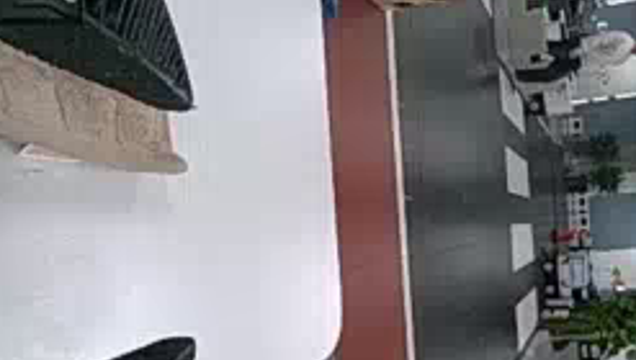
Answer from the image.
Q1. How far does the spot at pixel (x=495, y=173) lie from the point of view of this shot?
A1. approx. 18.6 feet

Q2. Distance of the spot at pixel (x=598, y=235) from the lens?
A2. approx. 36.9 feet

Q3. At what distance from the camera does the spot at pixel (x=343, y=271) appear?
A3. approx. 7.8 feet

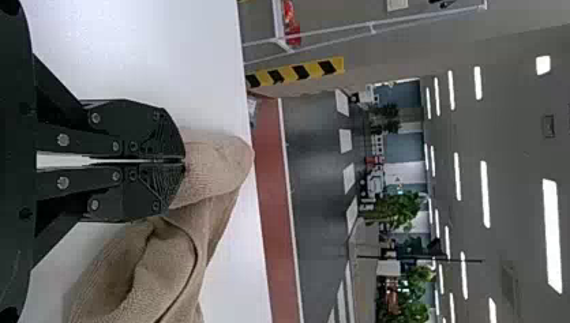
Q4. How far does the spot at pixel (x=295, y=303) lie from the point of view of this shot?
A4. approx. 10.3 feet

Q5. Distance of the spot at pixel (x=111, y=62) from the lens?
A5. approx. 1.0 feet

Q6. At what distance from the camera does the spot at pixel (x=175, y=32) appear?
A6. approx. 1.3 feet

